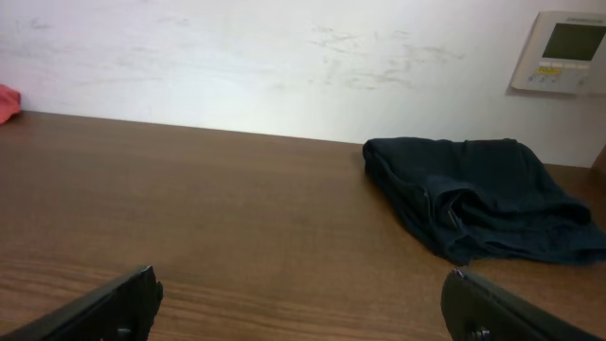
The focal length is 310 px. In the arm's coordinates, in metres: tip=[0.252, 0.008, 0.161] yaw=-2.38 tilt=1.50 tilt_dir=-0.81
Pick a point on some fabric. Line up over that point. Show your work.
Fabric: at (480, 204)
Going straight down, the gripper lands: below the picture
Gap right in the picture: about 0.226 m
Gap up in the picture: about 0.241 m
Picture right, in the arm's axes = (cos(yaw), sin(yaw)) = (cos(-2.38), sin(-2.38)) = (-0.724, -0.690)
Picture up, in the arm's axes = (-sin(yaw), cos(yaw)) = (0.690, -0.724)
Move = gap right * picture right + gap up * picture up = 0.226 * (-0.724, -0.690) + 0.241 * (0.690, -0.724) = (0.003, -0.330) m
Goal = tip + move = (0.252, 0.008) + (0.003, -0.330) = (0.255, -0.322) m
Length of the move = sqrt(0.003^2 + (-0.330)^2) = 0.330 m
Lined up already (within 0.02 m)? 0.330 >= 0.02, so no
